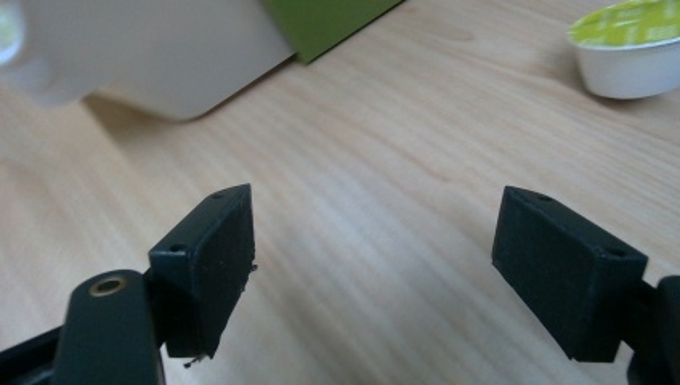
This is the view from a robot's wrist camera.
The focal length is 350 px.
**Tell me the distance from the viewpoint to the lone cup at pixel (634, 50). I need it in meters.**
The camera is 0.136 meters from the lone cup at pixel (634, 50).

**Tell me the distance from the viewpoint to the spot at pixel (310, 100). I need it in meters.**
The camera is 0.174 meters from the spot at pixel (310, 100).

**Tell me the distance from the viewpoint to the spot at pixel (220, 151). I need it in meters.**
The camera is 0.156 meters from the spot at pixel (220, 151).

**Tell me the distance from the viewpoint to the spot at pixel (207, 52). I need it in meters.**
The camera is 0.146 meters from the spot at pixel (207, 52).

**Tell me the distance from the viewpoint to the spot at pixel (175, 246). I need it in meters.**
The camera is 0.067 meters from the spot at pixel (175, 246).

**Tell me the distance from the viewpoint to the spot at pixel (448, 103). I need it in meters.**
The camera is 0.170 meters from the spot at pixel (448, 103).

